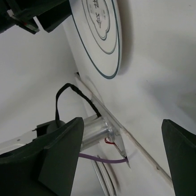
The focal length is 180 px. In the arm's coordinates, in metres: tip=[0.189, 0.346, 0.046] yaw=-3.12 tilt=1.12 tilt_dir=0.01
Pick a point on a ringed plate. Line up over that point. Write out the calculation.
Ringed plate: at (101, 28)
Where the gripper would land: (171, 102)
Gap right in the picture ≈ -0.157 m
Gap up in the picture ≈ 0.002 m
Picture right, in the arm's axes = (cos(yaw), sin(yaw)) = (cos(-3.12), sin(-3.12)) = (-1.000, -0.022)
Picture up, in the arm's axes = (-sin(yaw), cos(yaw)) = (0.022, -1.000)
Move = gap right × picture right + gap up × picture up = -0.157 × (-1.000, -0.022) + 0.002 × (0.022, -1.000) = (0.157, 0.001) m
Goal = tip + move = (0.189, 0.346) + (0.157, 0.001) = (0.346, 0.347) m
Length of the move = √(0.157² + 0.001²) = 0.157 m
Lined up to begin with (within 0.02 m)? 0.157 ≥ 0.02, so no
